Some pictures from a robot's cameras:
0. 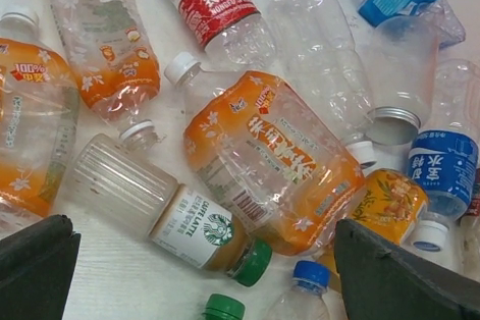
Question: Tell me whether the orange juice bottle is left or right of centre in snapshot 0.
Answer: left

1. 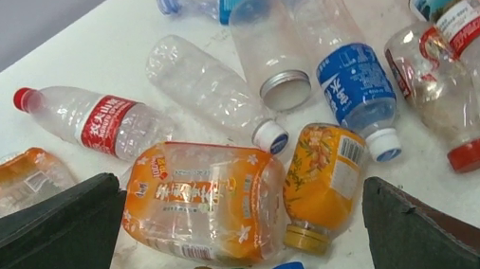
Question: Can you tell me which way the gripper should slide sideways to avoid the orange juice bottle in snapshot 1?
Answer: left

